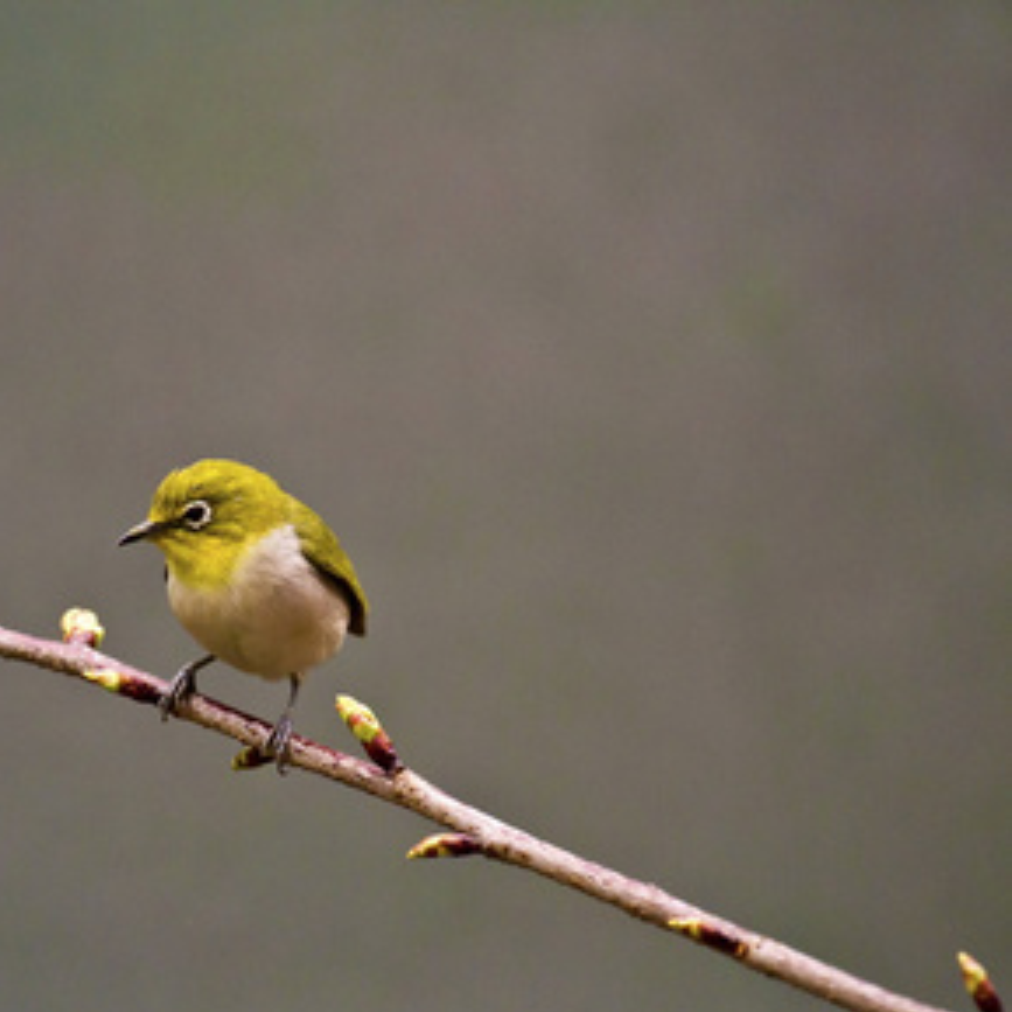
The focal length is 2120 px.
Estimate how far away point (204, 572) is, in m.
0.505
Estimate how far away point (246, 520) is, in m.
0.510
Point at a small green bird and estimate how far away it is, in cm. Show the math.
Location: (250, 579)
Edge pixels: (190, 467), (288, 751)
Apparent span = sqrt((288 - 190)**2 + (751 - 467)**2) = 300 px
Real span ~ 7.2 cm
Distance = focal length * real span / apparent span = 2120 * 7.2 / 300 = 50.9 cm
